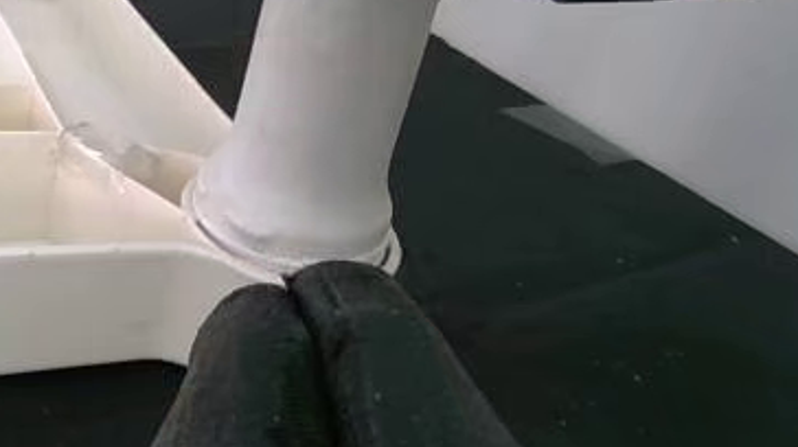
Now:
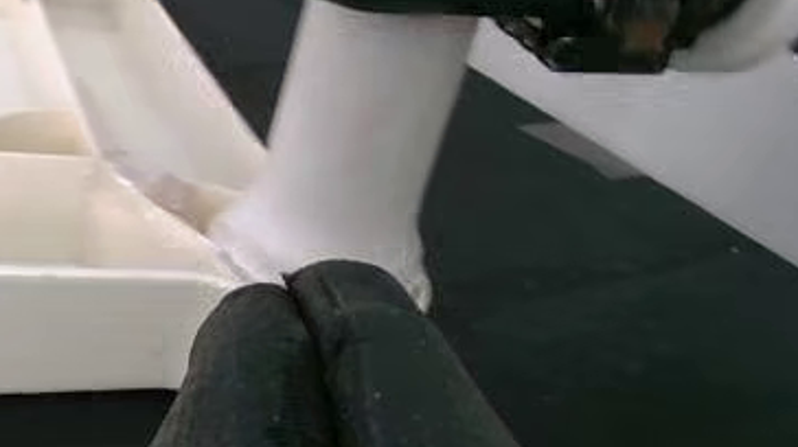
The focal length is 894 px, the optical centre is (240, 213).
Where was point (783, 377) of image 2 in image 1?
[792, 378]
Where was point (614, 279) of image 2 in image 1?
[608, 273]
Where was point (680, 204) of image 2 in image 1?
[673, 189]
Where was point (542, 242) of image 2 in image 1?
[530, 234]
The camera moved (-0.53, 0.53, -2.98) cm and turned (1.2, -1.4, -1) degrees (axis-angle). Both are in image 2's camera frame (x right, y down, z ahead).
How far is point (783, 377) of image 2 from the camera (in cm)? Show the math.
Match in image 1: (792, 378)
Lens distortion: small
Without the rotation = (792, 378) rotated by (-1.2, 1.4, 1) degrees = (822, 410)
Shift in x = 822 − 783 = 39 px
Pixels from centre = 822 − 240 = 582 px
Depth = (focal length × move right − pixels from centre × move ahead) / shift = (894 × (-0.53) − 582 × (-2.98)) / 39 = (-473.82 − (-1734.36)) / 39 = 1260.54 / 39 = 32.3 cm
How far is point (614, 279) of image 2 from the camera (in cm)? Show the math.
Match in image 1: (608, 273)
Lens distortion: small
Without the rotation = (608, 273) rotated by (-1.2, 1.4, 1) degrees = (633, 299)
Shift in y = 299 − 279 = 20 px
Pixels from centre = 299 − 213 = 86 px
Depth = (focal length × move down − pixels from centre × move ahead) / shift = (894 × 0.53 − 86 × (-2.98)) / 20 = (473.82 − (-256.28)) / 20 = 730.1 / 20 = 36.5 cm
